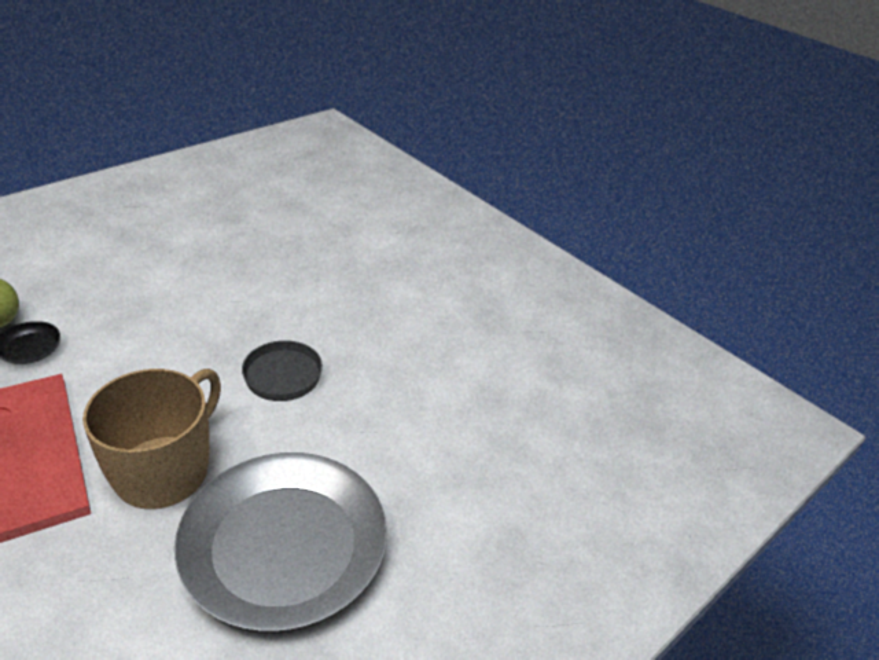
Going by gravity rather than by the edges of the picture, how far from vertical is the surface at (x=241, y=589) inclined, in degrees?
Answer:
about 89 degrees
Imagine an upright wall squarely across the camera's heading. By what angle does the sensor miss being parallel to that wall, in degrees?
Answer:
about 40 degrees
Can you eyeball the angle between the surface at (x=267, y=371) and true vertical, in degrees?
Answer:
about 90 degrees
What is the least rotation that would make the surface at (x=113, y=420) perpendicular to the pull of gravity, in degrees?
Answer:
about 86 degrees
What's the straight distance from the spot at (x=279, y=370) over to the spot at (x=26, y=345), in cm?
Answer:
about 27 centimetres
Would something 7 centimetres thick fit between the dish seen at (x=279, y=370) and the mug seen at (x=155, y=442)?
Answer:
no
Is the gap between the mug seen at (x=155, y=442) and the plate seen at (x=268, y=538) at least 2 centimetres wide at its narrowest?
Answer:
no
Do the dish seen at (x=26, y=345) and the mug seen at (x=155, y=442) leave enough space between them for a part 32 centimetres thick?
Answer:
no
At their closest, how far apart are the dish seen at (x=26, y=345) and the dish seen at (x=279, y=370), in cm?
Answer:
about 19 centimetres
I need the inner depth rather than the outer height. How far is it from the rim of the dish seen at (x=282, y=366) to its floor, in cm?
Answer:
about 1 centimetre
